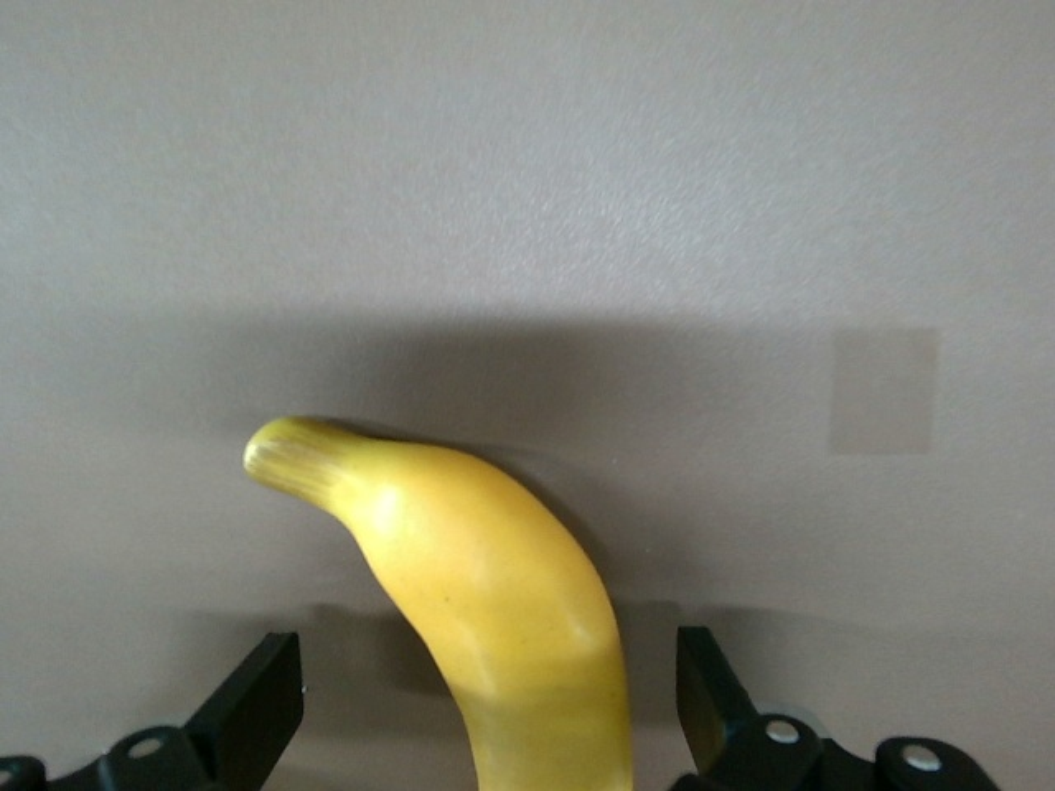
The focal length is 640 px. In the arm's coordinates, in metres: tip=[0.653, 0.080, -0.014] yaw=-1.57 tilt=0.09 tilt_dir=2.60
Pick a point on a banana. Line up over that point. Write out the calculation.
Banana: pixel (497, 585)
Going straight down, the gripper lands at: (492, 644)
Offset right in the image: about 0.005 m
Offset up in the image: about 0.032 m
Image right, in the arm's axes = (cos(yaw), sin(yaw)) = (cos(-1.57), sin(-1.57)) = (0.001, -1.000)
Image up, in the arm's axes = (-sin(yaw), cos(yaw)) = (1.000, 0.001)
Move = offset right * image right + offset up * image up = 0.005 * (0.001, -1.000) + 0.032 * (1.000, 0.001) = (0.032, -0.005) m
Goal = tip + move = (0.653, 0.080) + (0.032, -0.005) = (0.685, 0.075) m
Distance to move = sqrt(0.032^2 + (-0.005)^2) = 0.032 m
Lined up before the move (within 0.02 m)? 0.032 >= 0.02, so no
